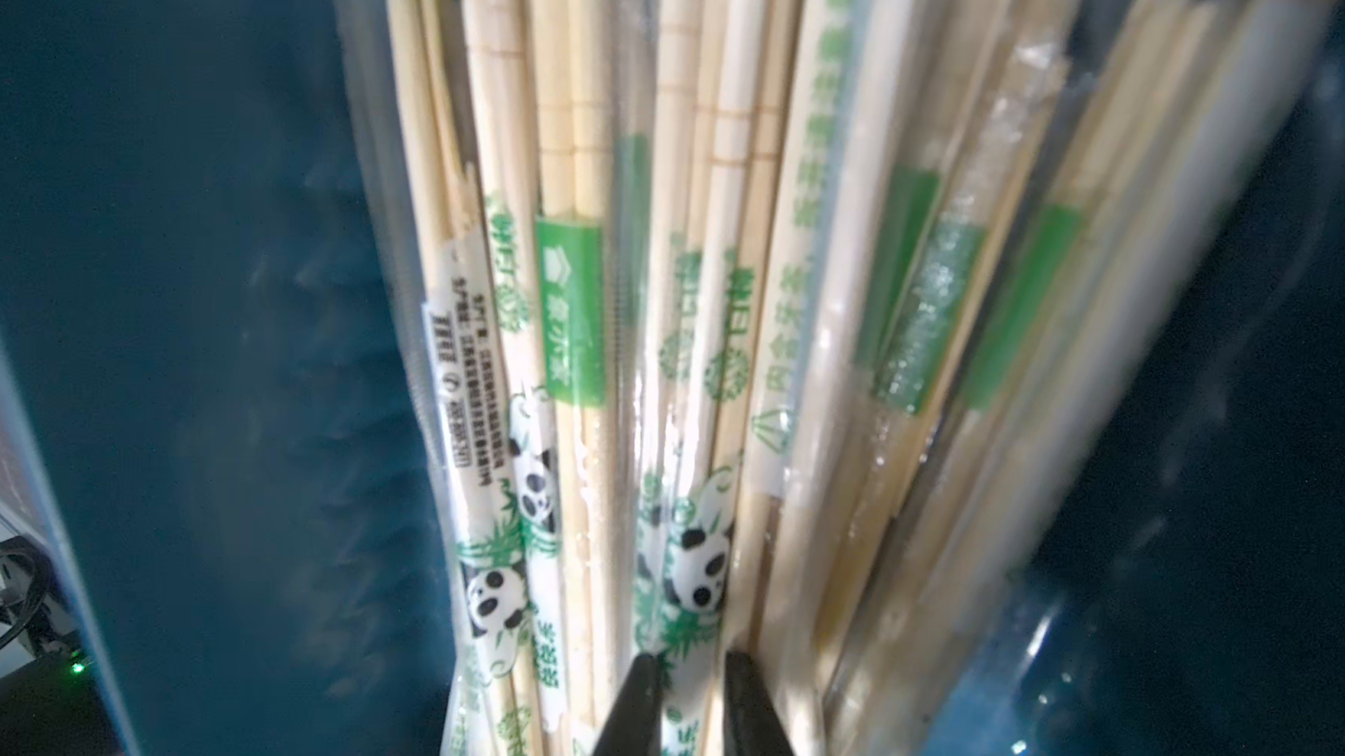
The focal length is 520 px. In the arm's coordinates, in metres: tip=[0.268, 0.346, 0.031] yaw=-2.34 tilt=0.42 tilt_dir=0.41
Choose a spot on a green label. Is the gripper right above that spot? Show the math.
Green label: pixel (570, 245)
Spot straight below the gripper: (692, 673)
Error right in the picture ~ -0.017 m
Error up in the picture ~ 0.072 m
Picture right, in the arm's axes = (cos(yaw), sin(yaw)) = (cos(-2.34), sin(-2.34)) = (-0.696, -0.718)
Picture up, in the arm's axes = (-sin(yaw), cos(yaw)) = (0.718, -0.696)
Move = error right * picture right + error up * picture up = -0.017 * (-0.696, -0.718) + 0.072 * (0.718, -0.696) = (0.064, -0.038) m
Target = tip + move = (0.268, 0.346) + (0.064, -0.038) = (0.332, 0.308) m
Distance to move = sqrt(0.064**2 + (-0.038)**2) = 0.074 m
Lined up (within 0.02 m)? 0.074 >= 0.02, so no
